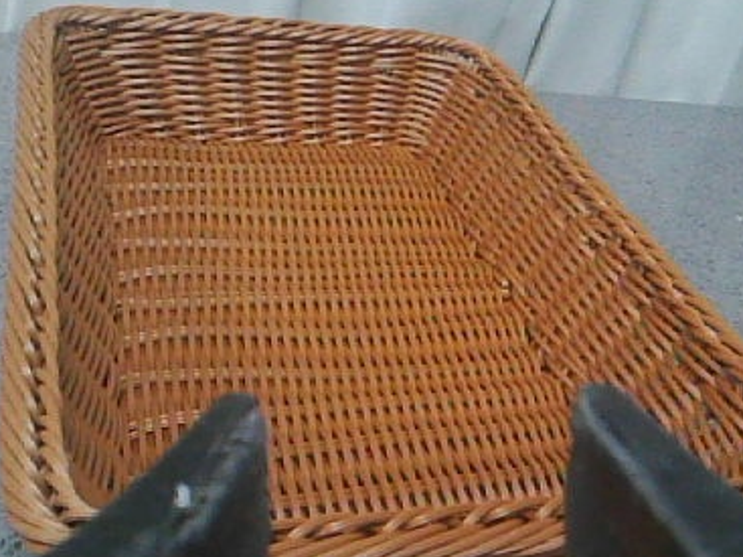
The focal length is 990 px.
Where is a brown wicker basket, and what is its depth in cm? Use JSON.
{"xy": [375, 539], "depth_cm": 24.6}
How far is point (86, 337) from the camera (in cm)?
32.4
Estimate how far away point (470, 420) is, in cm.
37.0
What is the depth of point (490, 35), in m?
0.653
